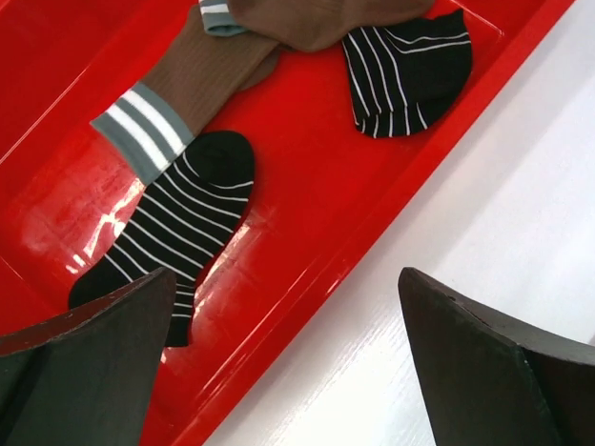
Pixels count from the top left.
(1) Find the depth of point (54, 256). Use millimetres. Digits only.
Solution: 292
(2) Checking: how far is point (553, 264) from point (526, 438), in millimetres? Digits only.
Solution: 251
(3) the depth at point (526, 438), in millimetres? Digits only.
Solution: 70
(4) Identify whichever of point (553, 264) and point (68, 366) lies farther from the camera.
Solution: point (553, 264)
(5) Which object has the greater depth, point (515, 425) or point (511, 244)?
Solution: point (511, 244)
